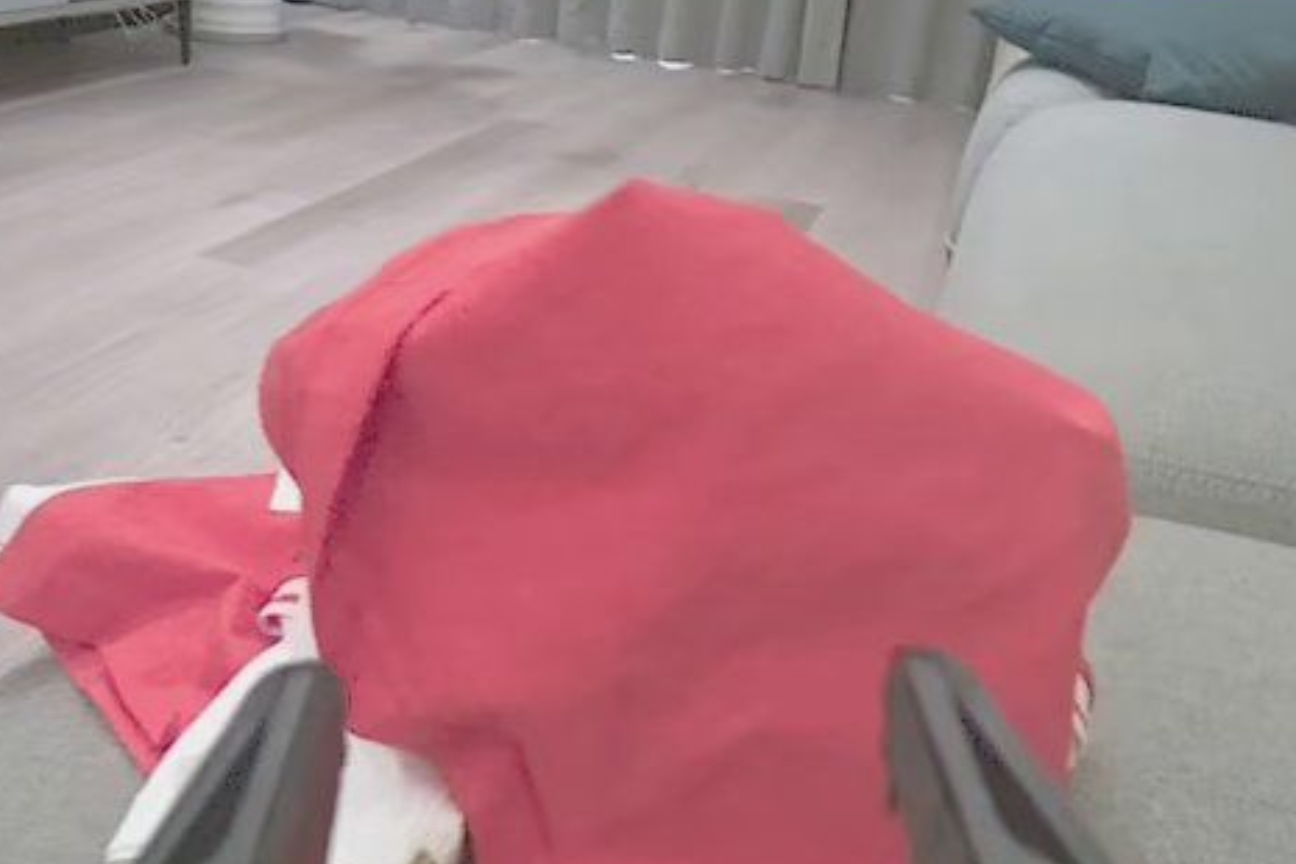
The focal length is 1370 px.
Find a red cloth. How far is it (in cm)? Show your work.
Pixel: (684, 483)
Edge pixels: (449, 788), (805, 241)
Apparent span = √((805 − 449)² + (788 − 241)²) = 653 px
True span ≈ 13.0 cm
Distance = focal length × true span ÷ apparent span = 1370 × 13.0 ÷ 653 = 27.3 cm
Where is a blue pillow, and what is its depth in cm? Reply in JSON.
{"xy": [1255, 43], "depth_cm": 157.3}
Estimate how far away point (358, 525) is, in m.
0.268
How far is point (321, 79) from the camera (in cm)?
297.4
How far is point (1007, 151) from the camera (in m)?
1.436
